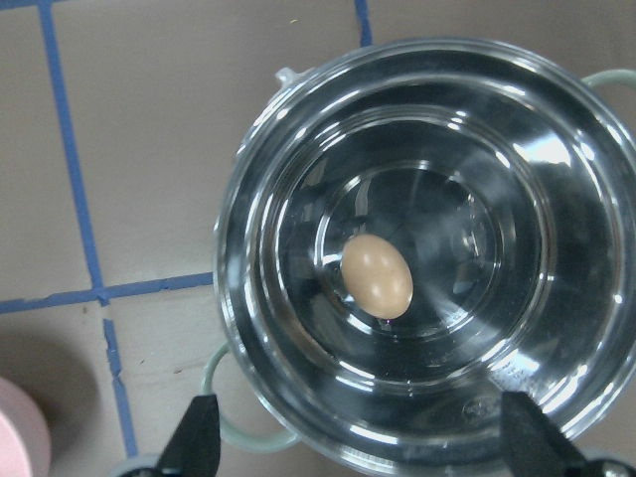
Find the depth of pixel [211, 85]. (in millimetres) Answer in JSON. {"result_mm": 363}
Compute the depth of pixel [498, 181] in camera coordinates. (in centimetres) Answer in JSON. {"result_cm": 31.4}
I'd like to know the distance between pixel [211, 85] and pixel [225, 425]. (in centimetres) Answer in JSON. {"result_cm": 25.1}
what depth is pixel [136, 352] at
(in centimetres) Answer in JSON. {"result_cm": 38.0}
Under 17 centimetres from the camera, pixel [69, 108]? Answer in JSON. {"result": false}
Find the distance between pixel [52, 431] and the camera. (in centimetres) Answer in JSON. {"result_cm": 38.4}
